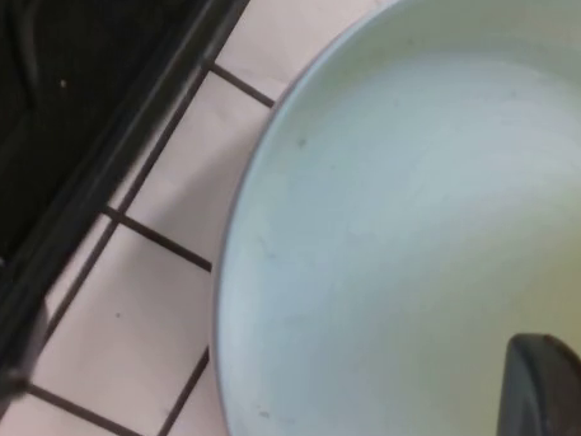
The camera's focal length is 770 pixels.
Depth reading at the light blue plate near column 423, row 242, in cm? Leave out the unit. 22.4
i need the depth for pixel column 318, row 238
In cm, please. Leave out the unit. 21.3
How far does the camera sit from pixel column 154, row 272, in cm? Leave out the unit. 20.9
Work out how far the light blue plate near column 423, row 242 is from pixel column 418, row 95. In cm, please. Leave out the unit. 4.3
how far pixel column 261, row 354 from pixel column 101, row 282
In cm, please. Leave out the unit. 4.6
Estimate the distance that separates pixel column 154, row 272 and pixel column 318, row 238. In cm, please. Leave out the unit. 4.5
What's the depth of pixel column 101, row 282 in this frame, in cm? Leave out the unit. 20.5
